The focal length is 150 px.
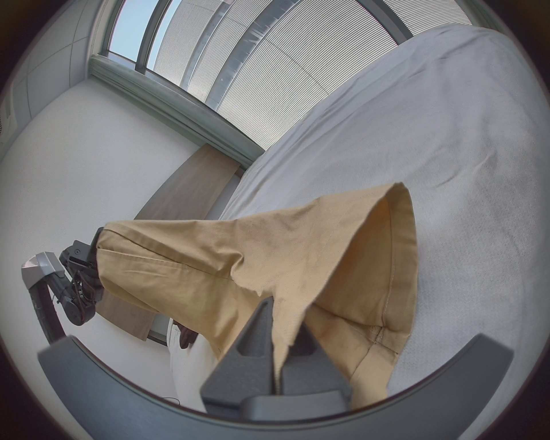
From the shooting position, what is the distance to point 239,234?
21.2 centimetres

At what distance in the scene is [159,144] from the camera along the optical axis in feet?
3.262

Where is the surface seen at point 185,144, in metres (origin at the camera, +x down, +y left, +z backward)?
(-0.703, 0.826, -1.165)

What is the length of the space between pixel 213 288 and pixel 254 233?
98 millimetres

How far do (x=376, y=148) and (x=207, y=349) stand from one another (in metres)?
0.468

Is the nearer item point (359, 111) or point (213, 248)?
point (213, 248)

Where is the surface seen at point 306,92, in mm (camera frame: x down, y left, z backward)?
(-902, -229, -840)

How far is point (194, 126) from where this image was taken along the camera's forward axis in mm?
1050

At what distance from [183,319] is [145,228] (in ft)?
0.434

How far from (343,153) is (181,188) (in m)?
1.082

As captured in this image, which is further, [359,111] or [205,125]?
[205,125]

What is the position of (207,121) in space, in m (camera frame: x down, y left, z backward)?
(-0.804, 0.546, -1.005)

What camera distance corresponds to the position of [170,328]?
0.521 metres

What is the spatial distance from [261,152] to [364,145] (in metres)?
1.156

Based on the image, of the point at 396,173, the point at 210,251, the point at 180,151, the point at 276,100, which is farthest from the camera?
the point at 180,151

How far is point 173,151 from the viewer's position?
1068 mm

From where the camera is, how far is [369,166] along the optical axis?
0.167m

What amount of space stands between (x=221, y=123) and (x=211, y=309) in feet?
4.289

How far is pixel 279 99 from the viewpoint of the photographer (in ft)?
3.024

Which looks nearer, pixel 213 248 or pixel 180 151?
pixel 213 248

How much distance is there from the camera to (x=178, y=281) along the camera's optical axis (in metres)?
0.165

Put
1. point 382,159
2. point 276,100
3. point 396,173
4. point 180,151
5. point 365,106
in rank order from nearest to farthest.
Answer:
1. point 396,173
2. point 382,159
3. point 365,106
4. point 276,100
5. point 180,151

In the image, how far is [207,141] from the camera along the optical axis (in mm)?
1167
